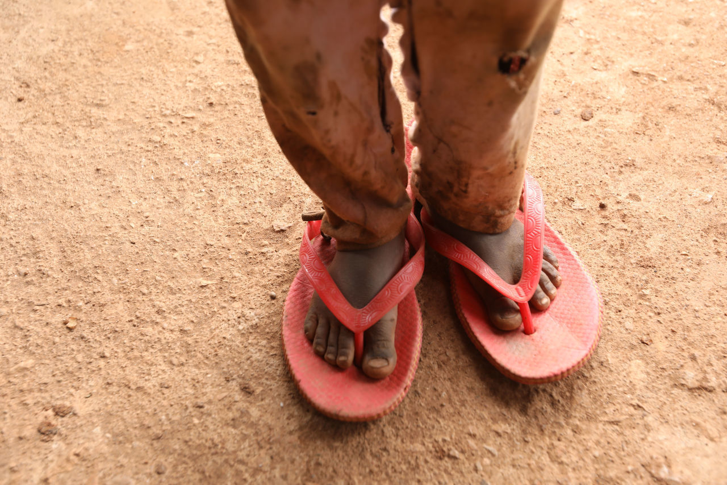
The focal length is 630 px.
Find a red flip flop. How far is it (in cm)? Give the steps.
Pixel: (539, 331)
Endpoints: (425, 210), (572, 371)
Span in pixels = √((572 - 425)² + (371 - 210)²) = 218 px
Real span ≈ 15.5 cm
Depth = focal length · real span / span in pixels = 630 · 15.5 / 218 = 44.8 cm
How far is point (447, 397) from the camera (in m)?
0.44
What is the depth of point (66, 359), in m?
0.47
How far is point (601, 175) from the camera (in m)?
0.57
